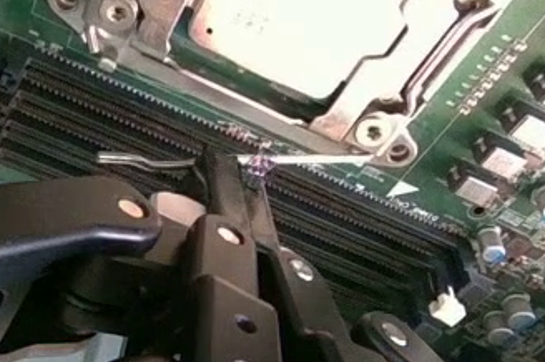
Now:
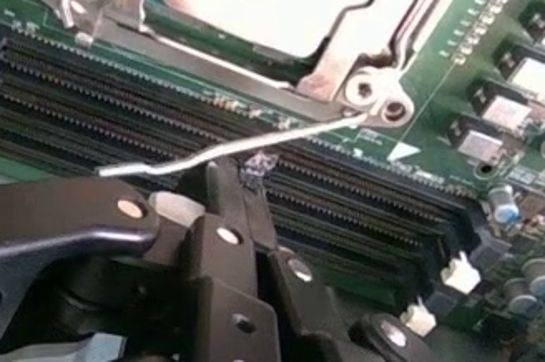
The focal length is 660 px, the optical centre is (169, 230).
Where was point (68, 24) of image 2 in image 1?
[94, 49]
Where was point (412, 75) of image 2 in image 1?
[420, 121]
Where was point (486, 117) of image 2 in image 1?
[484, 165]
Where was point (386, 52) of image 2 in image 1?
[397, 99]
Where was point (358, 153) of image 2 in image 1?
[359, 188]
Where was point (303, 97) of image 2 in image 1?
[314, 133]
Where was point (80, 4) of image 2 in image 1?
[107, 31]
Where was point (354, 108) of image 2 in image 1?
[362, 148]
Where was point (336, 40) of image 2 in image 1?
[352, 85]
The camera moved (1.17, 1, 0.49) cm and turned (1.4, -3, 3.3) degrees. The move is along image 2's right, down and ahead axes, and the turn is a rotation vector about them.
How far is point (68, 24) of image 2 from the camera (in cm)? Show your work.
Same point in image 1: (94, 49)
Lens distortion: small
Corrected for the turn = (94, 49) rotated by (-1.4, 3, -3.3) degrees = (119, 71)
Parallax in x = 119 - 68 = 51 px
Pixels from centre = 119 - 169 = -50 px
Depth = (focal length * move right - pixels from centre * move ahead) / parallax = (660 * 1.17 - (-50) * 0.49) / 51 = (772.2 - (-24.5)) / 51 = 796.7 / 51 = 15.6 cm
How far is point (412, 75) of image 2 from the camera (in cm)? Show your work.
Same point in image 1: (420, 121)
Lens distortion: small
Corrected for the turn = (420, 121) rotated by (-1.4, 3, -3.3) degrees = (453, 120)
Parallax in y = 120 - 75 = 45 px
Pixels from centre = 120 - 230 = -110 px
Depth = (focal length * move down - pixels from centre * move ahead) / parallax = (660 * 1 - (-110) * 0.49) / 45 = (660 - (-53.9)) / 45 = 713.9 / 45 = 15.9 cm
